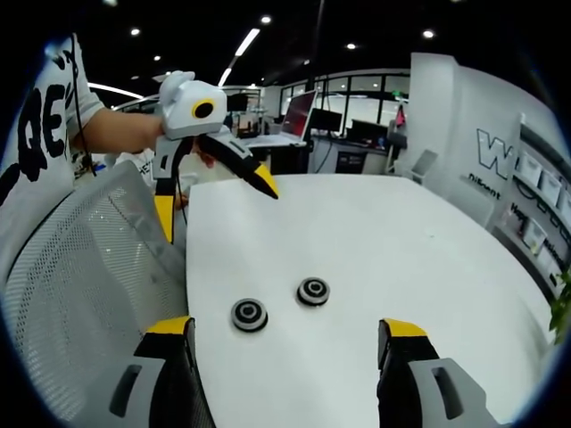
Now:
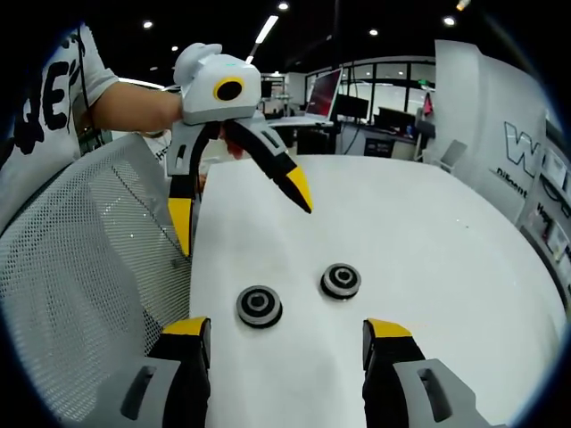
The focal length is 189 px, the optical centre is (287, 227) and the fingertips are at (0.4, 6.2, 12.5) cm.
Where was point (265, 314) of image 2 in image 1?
[254, 321]
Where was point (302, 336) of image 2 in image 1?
[284, 339]
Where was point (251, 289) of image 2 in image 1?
[242, 301]
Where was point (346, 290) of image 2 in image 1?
[318, 298]
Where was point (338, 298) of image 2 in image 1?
[312, 305]
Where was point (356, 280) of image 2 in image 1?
[325, 290]
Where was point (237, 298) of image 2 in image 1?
[231, 308]
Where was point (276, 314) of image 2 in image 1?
[263, 320]
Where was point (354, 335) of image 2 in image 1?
[329, 338]
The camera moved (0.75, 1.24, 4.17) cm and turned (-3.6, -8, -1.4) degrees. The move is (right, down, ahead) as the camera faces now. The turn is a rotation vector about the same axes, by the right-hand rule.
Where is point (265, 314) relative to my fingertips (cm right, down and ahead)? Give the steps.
In image 1: (254, 321)
Lens distortion: too large to triangulate
Depth by eye ≈ 15.6 cm
Right of the camera ≈ -1.9 cm
Down from the camera ≈ 7.8 cm
Offset = (right, down, depth) - fingertips = (-1.9, 7.8, 15.6) - (0.4, 6.2, 12.5) = (-2.3, 1.6, 3.1) cm
Would closing now pinch that exact spot? no
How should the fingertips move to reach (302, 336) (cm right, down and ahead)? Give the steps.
In image 1: (284, 339)
Lens distortion: too large to triangulate
Depth by eye ≈ 15.5 cm
Right of the camera ≈ 1.4 cm
Down from the camera ≈ 10.2 cm
Offset = (right, down, depth) - fingertips = (1.4, 10.2, 15.5) - (0.4, 6.2, 12.5) = (1.0, 4.0, 3.0) cm
Would closing now pinch that exact spot? no
